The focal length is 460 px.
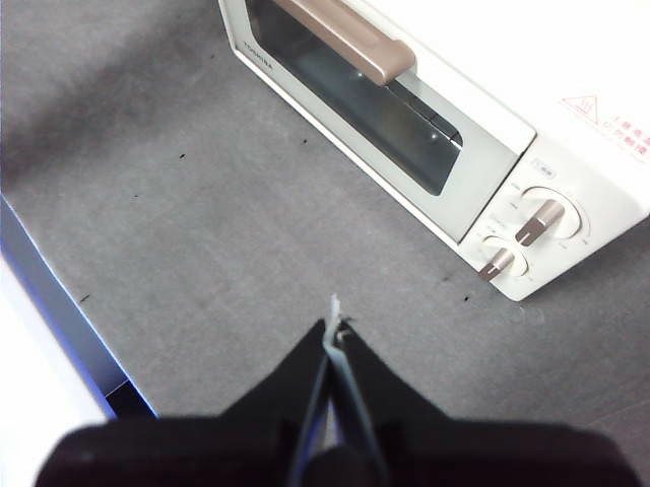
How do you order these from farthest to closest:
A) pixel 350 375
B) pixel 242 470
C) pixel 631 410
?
pixel 631 410 > pixel 350 375 > pixel 242 470

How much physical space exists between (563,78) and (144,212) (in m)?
0.35

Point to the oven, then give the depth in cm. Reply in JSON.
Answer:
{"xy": [438, 112], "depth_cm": 28.2}

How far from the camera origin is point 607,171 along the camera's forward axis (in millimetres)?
216

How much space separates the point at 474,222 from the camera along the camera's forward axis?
0.33 metres

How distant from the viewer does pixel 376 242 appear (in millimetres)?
420

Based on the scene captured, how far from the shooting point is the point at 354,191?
0.44m

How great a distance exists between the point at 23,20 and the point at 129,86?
161 millimetres

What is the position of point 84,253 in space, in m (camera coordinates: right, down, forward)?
(-0.221, 0.010, 0.410)

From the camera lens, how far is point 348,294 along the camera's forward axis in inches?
15.82

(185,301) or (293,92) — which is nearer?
(185,301)

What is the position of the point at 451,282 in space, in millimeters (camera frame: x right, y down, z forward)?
(105, 36, 408)

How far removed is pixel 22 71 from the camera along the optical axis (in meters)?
0.48

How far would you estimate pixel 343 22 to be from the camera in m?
0.27

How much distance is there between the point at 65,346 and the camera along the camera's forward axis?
38.2cm

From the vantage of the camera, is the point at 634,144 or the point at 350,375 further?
the point at 634,144

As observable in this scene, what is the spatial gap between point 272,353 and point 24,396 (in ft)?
0.65

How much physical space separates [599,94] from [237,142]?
322mm
